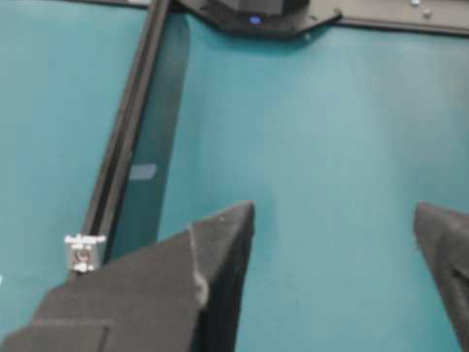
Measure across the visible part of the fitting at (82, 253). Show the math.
Physical span ≈ 2.2 cm
Edges: (67, 253), (102, 253)
Span in pixels = 102 − 67 = 35 px
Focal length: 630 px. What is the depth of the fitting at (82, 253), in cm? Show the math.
Depth = focal length × physical span ÷ span in pixels = 630 × 2.2 ÷ 35 = 39.6 cm
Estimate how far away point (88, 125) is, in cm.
57.4
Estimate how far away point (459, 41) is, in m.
0.77
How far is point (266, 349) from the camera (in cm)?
41.5
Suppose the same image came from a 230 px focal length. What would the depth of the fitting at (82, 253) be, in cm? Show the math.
Depth = focal length × physical span ÷ span in pixels = 230 × 2.2 ÷ 35 = 14.5 cm
